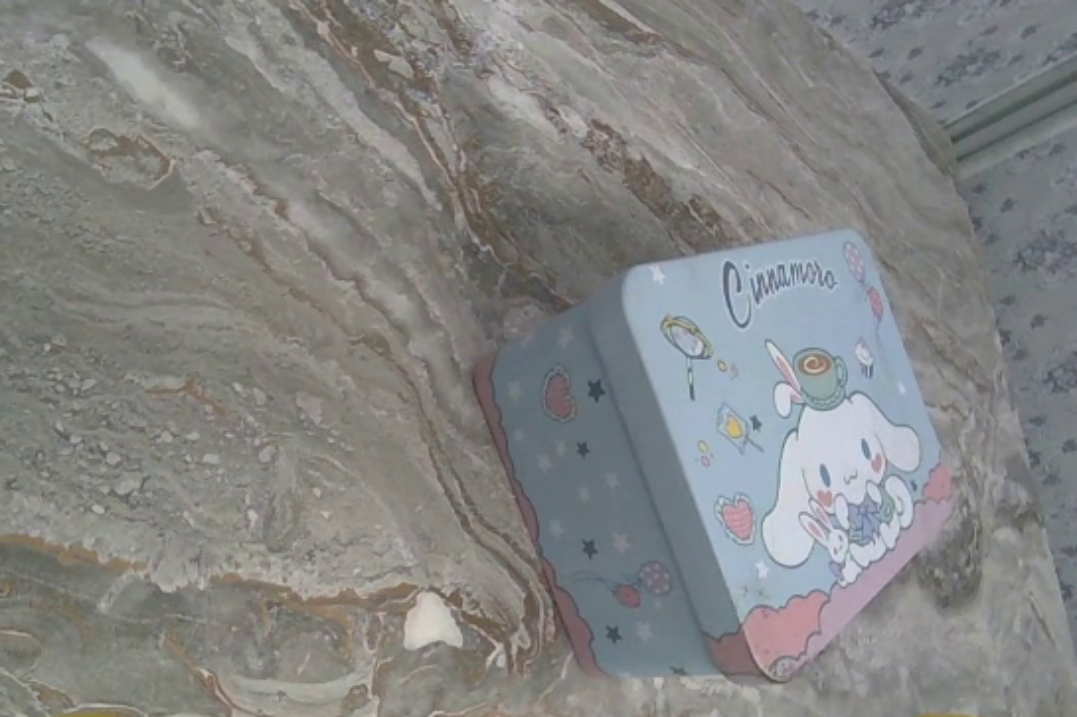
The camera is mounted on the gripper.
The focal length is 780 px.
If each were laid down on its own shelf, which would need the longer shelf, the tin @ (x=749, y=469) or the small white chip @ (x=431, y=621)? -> the tin
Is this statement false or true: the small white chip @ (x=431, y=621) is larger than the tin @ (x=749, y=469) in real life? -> false
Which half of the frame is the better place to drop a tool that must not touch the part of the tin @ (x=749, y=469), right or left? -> left
